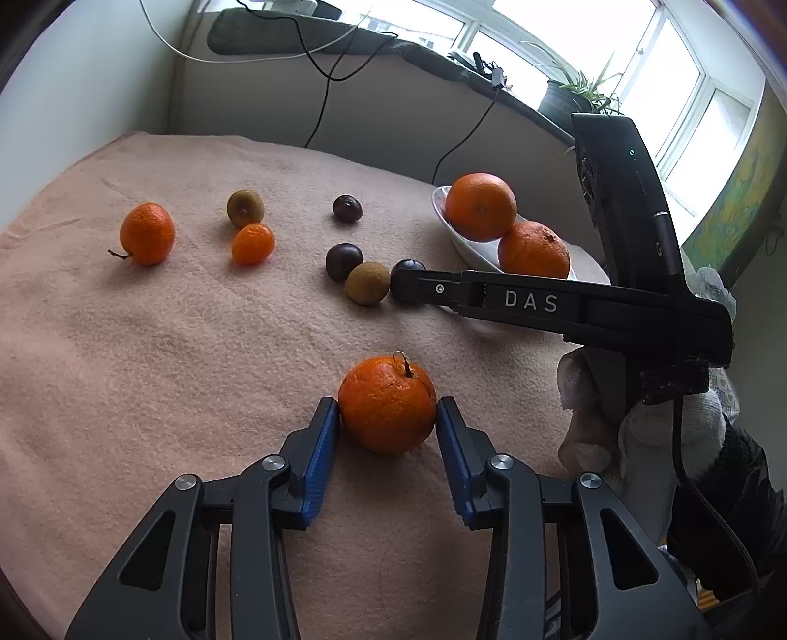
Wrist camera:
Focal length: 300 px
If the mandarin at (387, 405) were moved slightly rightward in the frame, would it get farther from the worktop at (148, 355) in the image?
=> Yes
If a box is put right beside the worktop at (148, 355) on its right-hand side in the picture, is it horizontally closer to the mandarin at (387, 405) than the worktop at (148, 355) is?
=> Yes
